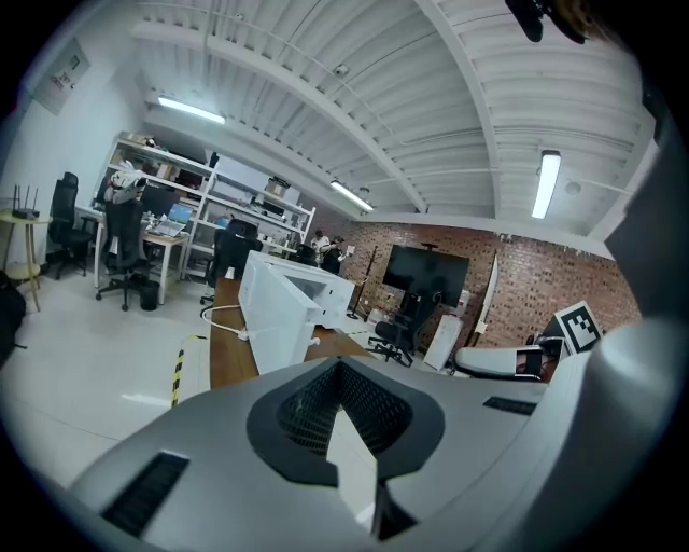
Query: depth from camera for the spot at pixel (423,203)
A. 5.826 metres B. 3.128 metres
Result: B. 3.128 metres
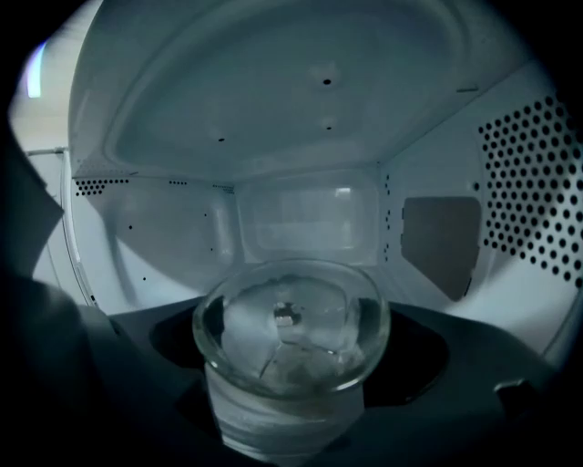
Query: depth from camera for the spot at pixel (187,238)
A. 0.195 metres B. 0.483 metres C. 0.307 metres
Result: A. 0.195 metres
